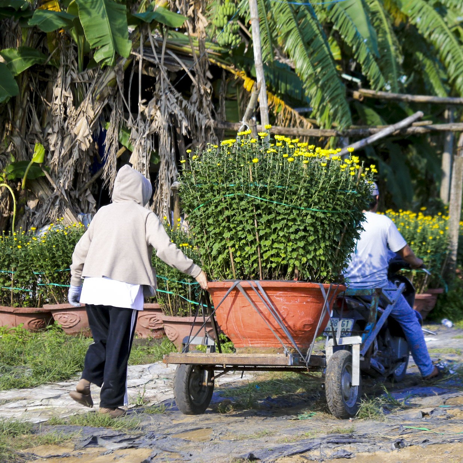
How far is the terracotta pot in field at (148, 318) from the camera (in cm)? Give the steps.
Edges: (150, 303), (150, 337)
Real size ≈ 34.9 cm
Size in pixels = 337 - 303 = 34 px
Focal length ≈ 1430 px
Depth = focal length * real size / size in pixels = 1430 * 34.9 / 34 = 1467.9 cm
